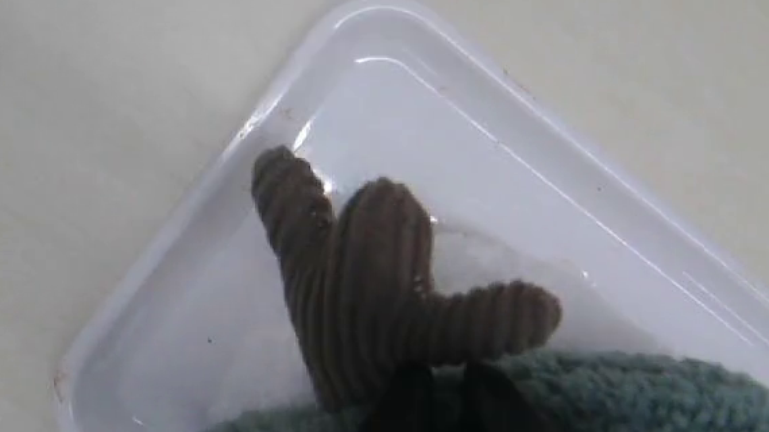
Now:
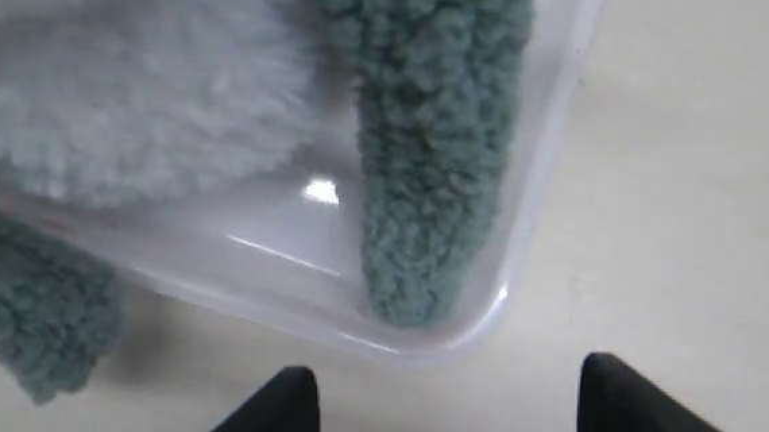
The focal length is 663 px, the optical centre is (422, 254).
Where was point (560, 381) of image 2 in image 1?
out of view
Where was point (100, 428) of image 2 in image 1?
out of view
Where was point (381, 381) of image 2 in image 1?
out of view
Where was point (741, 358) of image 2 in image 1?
out of view
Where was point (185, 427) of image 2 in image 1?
out of view
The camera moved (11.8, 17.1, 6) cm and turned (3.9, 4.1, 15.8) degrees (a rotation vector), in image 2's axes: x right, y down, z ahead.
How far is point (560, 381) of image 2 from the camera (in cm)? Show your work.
Same point in image 1: out of view, so can't triangulate
Depth ≈ 21.6 cm
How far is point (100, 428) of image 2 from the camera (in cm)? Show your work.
Same point in image 1: out of view, so can't triangulate
Depth ≈ 18.9 cm
